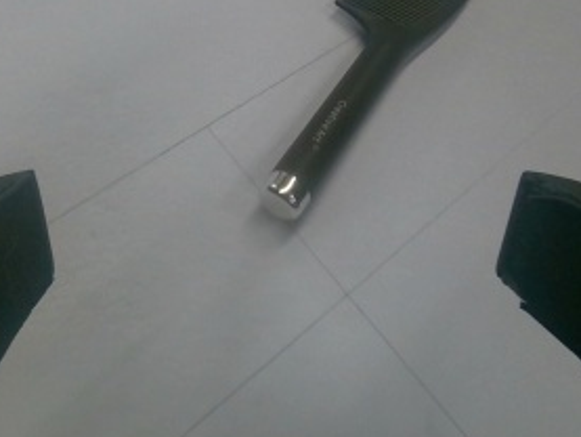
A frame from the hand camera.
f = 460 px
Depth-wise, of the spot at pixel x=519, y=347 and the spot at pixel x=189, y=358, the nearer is the spot at pixel x=189, y=358.
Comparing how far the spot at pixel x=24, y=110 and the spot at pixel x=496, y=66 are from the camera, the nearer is the spot at pixel x=24, y=110.
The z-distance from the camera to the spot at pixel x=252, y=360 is 16.6cm.
